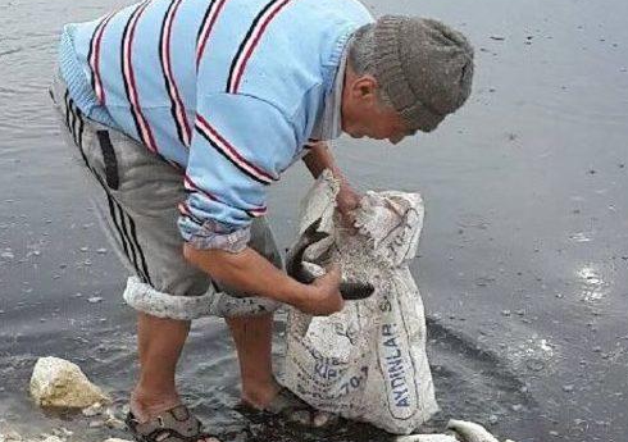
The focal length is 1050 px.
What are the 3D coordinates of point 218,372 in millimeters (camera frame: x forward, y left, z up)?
(3791, 346, -548)

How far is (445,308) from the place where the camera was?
4.17m

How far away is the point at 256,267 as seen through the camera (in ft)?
8.63

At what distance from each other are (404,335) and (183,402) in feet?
2.69

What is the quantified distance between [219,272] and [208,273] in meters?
0.18

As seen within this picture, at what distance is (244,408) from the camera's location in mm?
3587

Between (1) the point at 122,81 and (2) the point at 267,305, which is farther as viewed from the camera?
(2) the point at 267,305

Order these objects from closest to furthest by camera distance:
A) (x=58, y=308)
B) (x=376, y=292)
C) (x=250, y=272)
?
(x=250, y=272) < (x=376, y=292) < (x=58, y=308)

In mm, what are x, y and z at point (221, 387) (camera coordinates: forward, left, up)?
(3703, 329, -590)

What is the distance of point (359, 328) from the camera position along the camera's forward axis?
3.25m

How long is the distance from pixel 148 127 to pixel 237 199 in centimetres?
50

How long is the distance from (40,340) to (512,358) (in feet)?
5.78

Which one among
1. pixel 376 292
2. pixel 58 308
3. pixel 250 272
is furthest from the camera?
pixel 58 308

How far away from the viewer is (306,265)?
10.4ft

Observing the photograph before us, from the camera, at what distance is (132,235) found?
3.08 metres

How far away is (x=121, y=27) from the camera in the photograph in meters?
2.79

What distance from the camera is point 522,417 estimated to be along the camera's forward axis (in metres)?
3.51

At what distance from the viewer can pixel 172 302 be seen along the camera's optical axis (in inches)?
122

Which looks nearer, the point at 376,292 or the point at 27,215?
the point at 376,292

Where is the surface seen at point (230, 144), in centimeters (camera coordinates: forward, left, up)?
(238, 19, 17)

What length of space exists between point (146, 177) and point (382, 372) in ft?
3.21

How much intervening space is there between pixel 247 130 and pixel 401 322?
1123mm

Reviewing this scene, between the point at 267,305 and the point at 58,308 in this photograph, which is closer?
the point at 267,305
